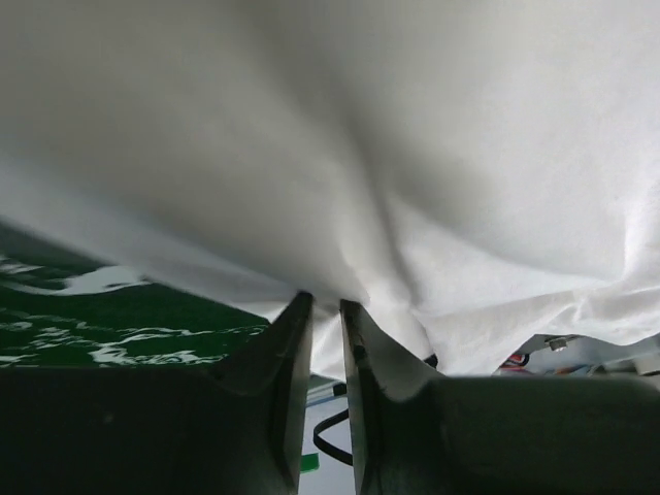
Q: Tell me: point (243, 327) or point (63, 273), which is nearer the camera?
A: I'd say point (63, 273).
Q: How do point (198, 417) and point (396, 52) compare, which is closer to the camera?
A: Point (198, 417) is in front.
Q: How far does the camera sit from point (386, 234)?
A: Looks like 117 millimetres.
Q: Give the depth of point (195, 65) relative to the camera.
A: Roughly 69 millimetres from the viewpoint.
